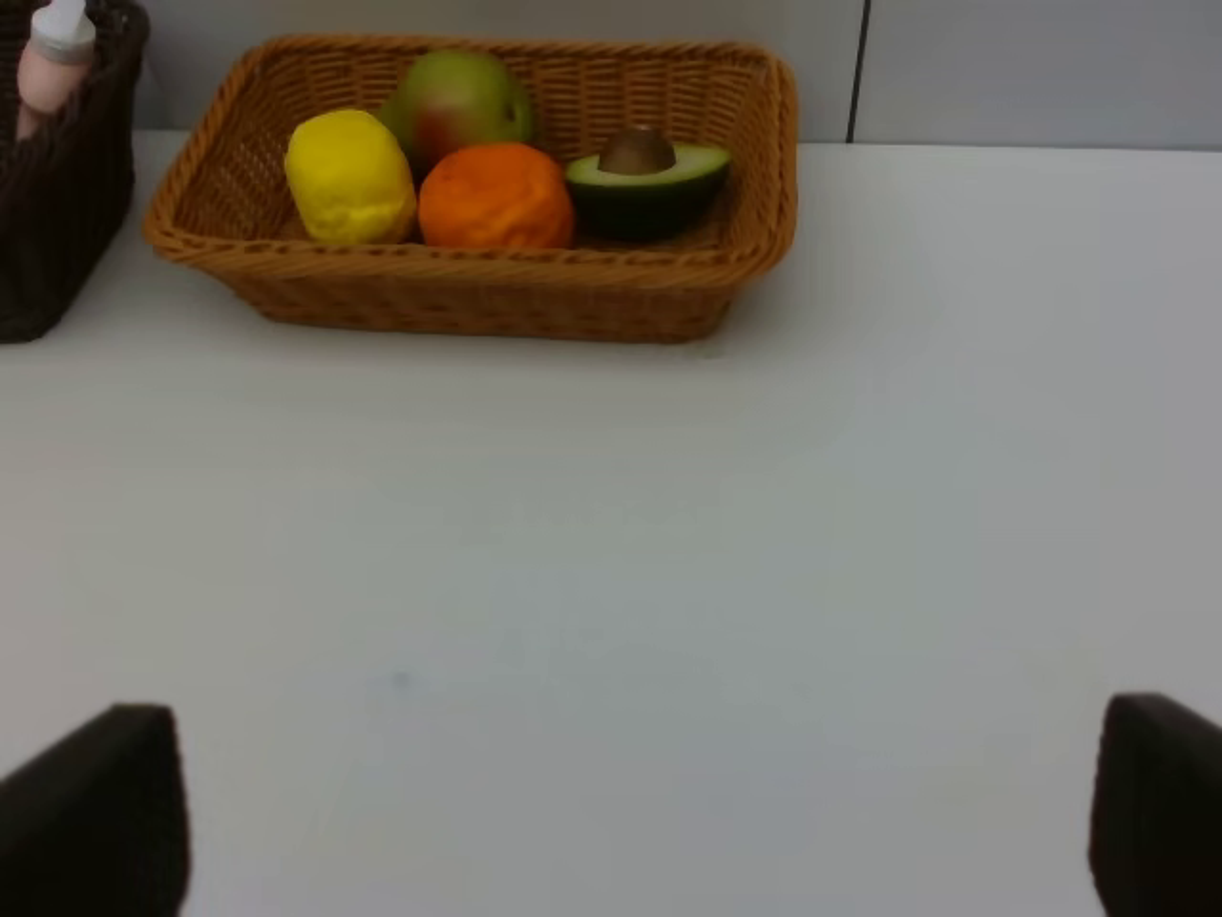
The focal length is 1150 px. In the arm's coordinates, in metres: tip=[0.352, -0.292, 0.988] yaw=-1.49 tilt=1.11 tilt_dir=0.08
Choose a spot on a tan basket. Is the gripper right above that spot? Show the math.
Tan basket: pixel (480, 295)
Going straight down, the gripper lands: below the image
Offset right in the image ≈ -0.063 m
Offset up in the image ≈ 0.354 m
Image right, in the arm's axes = (cos(yaw), sin(yaw)) = (cos(-1.49), sin(-1.49)) = (0.081, -0.997)
Image up, in the arm's axes = (-sin(yaw), cos(yaw)) = (0.997, 0.081)
Move = offset right * image right + offset up * image up = -0.063 * (0.081, -0.997) + 0.354 * (0.997, 0.081) = (0.348, 0.091) m
New position = tip + move = (0.352, -0.292) + (0.348, 0.091) = (0.700, -0.201) m
Length of the move = sqrt(0.348^2 + 0.091^2) = 0.360 m
Lined up (within 0.02 m)? 0.360 >= 0.02, so no
